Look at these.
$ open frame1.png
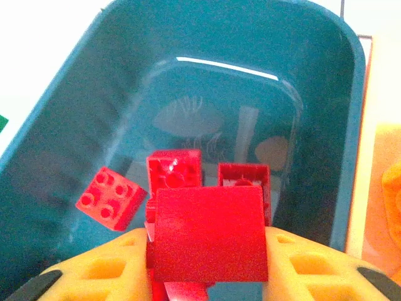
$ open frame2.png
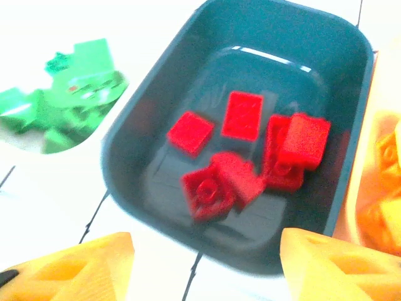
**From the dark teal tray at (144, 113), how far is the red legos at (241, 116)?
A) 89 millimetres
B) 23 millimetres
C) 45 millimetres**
A) 89 millimetres

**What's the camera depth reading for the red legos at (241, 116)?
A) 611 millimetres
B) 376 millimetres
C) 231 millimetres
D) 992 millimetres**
C) 231 millimetres

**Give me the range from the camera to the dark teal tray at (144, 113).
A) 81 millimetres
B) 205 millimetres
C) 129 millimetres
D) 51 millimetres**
B) 205 millimetres

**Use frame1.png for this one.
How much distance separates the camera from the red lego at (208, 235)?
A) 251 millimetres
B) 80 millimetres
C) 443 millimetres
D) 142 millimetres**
B) 80 millimetres

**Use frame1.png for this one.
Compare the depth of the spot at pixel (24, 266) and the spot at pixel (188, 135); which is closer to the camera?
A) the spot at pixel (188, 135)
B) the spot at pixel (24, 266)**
B) the spot at pixel (24, 266)

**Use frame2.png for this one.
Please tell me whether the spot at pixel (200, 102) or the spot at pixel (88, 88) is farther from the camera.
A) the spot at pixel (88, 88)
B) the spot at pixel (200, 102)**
B) the spot at pixel (200, 102)

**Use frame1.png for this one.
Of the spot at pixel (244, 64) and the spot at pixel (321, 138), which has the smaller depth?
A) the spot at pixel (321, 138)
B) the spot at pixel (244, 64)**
A) the spot at pixel (321, 138)

